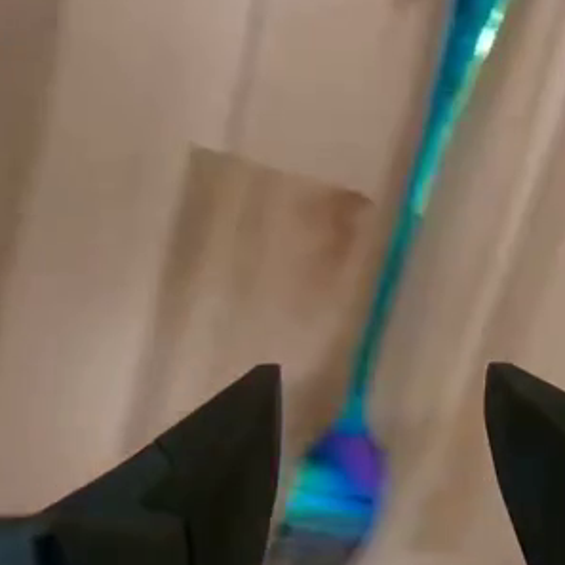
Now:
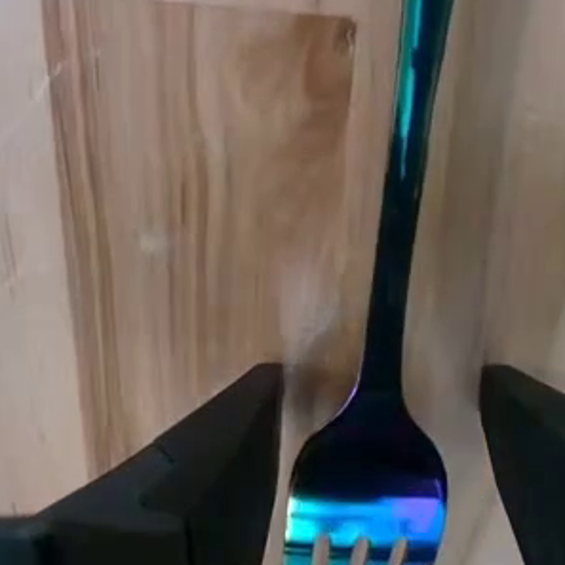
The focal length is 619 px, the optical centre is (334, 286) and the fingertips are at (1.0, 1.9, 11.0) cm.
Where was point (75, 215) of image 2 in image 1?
[169, 286]
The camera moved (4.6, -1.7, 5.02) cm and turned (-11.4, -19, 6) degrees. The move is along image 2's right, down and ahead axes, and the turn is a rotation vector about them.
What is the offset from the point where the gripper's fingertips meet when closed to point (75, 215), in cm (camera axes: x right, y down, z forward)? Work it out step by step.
Same point in image 1: (169, 286)
Lens distortion: small
Without the rotation = (169, 286) rotated by (11.4, 19, -6) degrees = (372, 169)
Disparity in x = 372 - 75 = 297 px
Pixels from centre = 372 - 334 = 38 px
Depth = (focal length * move right - pixels from centre * move ahead) / disparity = (619 * 4.6 - 38 * 5.02) / 297 = (2847.4 - 190.76) / 297 = 2656.64 / 297 = 8.9 cm
Right of the camera = (x - centre x) * depth / focal length = (75 - 334) * 8.9 / 619 = -3.7 cm
Down from the camera = (y - centre y) * depth / focal length = (215 - 286) * 8.9 / 619 = -1.0 cm
Offset = (right, down, depth) - fingertips = (-3.7, -1.0, 8.9) - (1.0, 1.9, 11.0) = (-4.7, -2.9, -2.1) cm
Between the fingers? no
